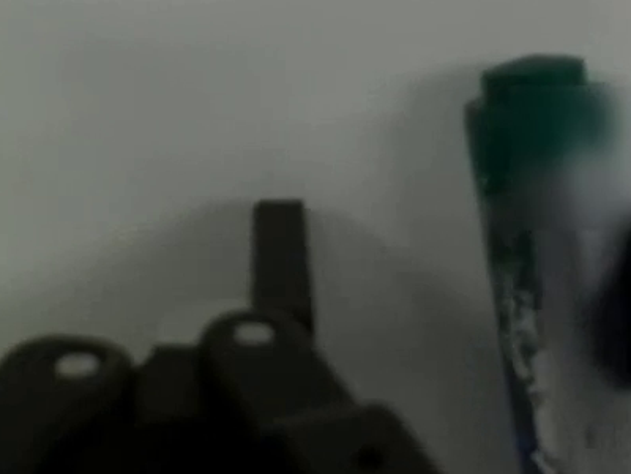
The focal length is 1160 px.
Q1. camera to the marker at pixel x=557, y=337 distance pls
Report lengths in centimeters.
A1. Roughly 15.6 cm.

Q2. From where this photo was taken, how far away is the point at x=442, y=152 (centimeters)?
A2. Roughly 17.1 cm.

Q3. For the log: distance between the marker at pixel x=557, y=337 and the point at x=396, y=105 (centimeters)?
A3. Roughly 4.1 cm.

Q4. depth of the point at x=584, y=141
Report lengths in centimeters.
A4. Roughly 15.0 cm.

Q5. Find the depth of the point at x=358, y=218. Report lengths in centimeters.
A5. Roughly 17.4 cm.

